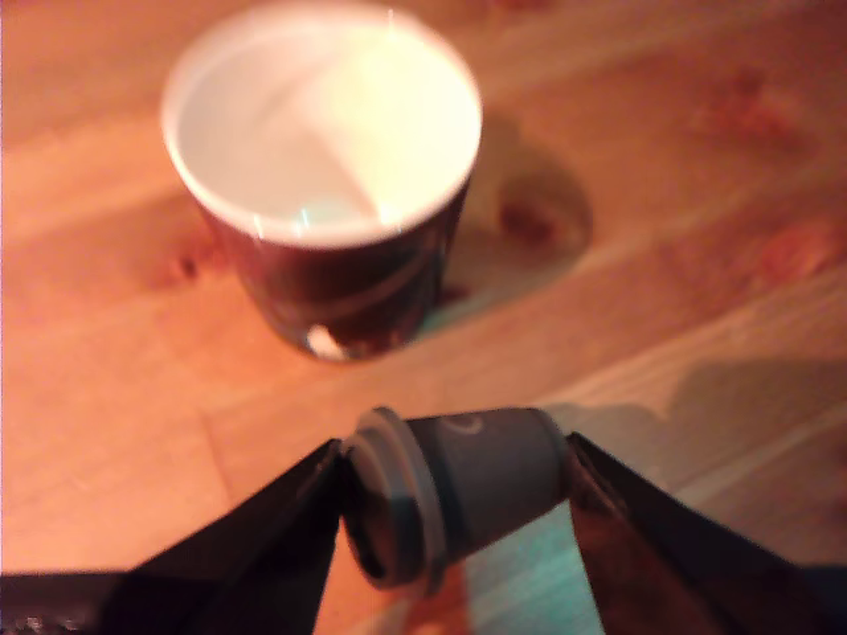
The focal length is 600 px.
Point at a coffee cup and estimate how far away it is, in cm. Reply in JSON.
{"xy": [322, 171], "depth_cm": 22.0}
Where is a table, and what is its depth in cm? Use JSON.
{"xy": [107, 397], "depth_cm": 20.1}
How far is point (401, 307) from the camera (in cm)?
18.8
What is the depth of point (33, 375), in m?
0.203
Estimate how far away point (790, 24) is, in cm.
32.3
